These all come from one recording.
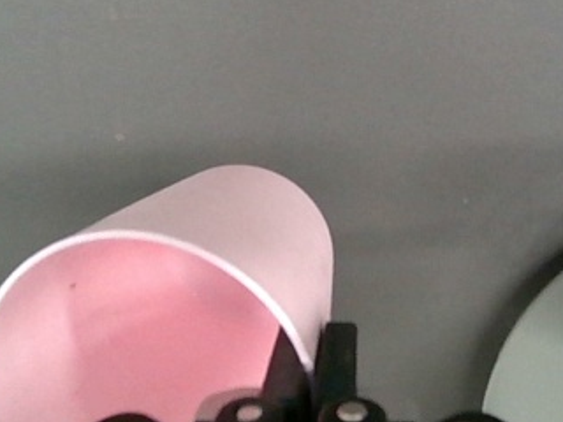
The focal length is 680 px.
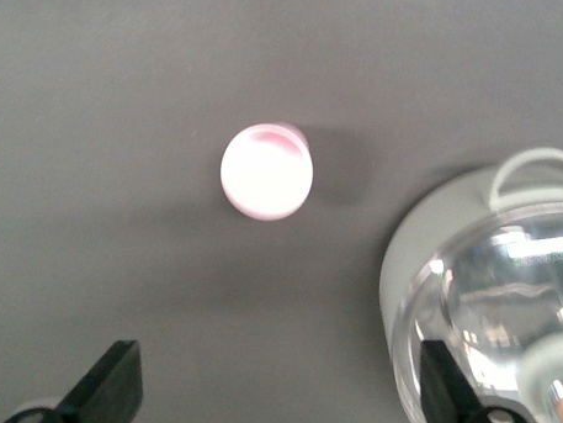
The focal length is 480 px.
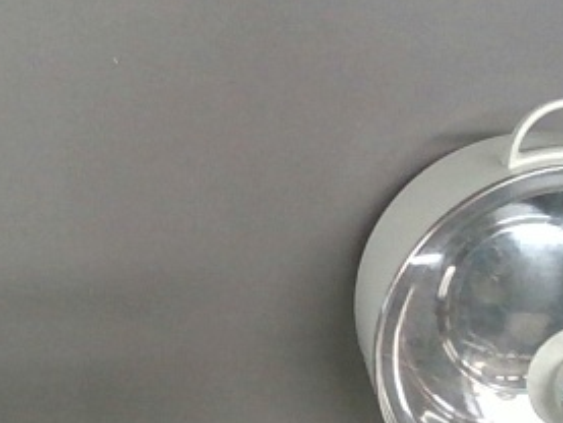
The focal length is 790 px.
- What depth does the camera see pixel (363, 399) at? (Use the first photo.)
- 128mm
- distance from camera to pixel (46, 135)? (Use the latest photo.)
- 583mm
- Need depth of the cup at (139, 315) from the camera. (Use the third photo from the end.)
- 217mm
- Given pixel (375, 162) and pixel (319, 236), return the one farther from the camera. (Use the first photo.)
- pixel (375, 162)
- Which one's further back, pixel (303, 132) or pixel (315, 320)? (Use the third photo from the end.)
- pixel (303, 132)
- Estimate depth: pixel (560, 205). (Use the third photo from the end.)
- 342mm
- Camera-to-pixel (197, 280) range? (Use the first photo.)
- 239mm
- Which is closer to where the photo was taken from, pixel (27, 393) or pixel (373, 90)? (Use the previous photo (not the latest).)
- pixel (373, 90)
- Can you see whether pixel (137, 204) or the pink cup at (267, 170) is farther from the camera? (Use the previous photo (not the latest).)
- pixel (137, 204)
